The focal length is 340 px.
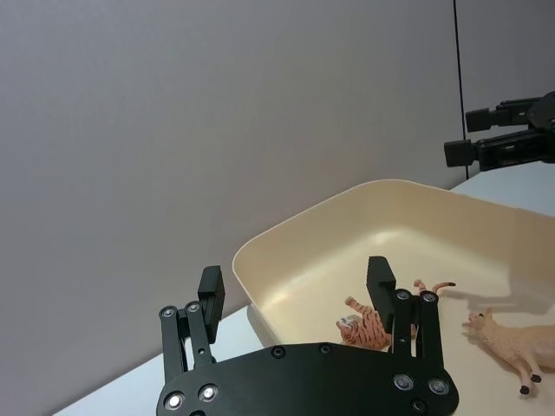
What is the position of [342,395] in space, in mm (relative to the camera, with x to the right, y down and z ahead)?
(20, 58, 105)

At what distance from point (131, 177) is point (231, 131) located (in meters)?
0.11

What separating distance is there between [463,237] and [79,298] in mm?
404

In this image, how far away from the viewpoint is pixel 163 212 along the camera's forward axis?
34.5 cm

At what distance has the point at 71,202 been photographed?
0.30 metres

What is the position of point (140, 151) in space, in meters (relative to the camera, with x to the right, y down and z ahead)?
(-0.127, -0.055, 0.319)

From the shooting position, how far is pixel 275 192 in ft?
1.32

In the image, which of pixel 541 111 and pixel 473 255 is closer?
pixel 541 111

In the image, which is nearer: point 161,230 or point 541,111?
point 541,111

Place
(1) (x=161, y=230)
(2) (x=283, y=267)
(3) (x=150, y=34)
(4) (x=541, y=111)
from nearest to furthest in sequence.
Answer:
(4) (x=541, y=111)
(3) (x=150, y=34)
(1) (x=161, y=230)
(2) (x=283, y=267)

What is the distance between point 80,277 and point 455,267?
390mm

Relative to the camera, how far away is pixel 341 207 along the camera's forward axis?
16.81 inches

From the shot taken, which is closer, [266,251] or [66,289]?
[66,289]

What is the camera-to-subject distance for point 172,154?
33.3 centimetres

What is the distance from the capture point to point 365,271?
0.41 m

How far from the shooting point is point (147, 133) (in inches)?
12.50

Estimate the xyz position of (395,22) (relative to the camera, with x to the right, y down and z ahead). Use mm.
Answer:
(149, -235, 424)

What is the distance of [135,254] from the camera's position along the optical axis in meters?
0.34

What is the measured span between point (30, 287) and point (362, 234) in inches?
14.43

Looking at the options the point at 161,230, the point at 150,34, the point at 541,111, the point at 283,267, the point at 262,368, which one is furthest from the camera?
the point at 283,267

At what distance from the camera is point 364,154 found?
453 mm

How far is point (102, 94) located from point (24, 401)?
0.30 meters

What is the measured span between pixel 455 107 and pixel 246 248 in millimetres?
390
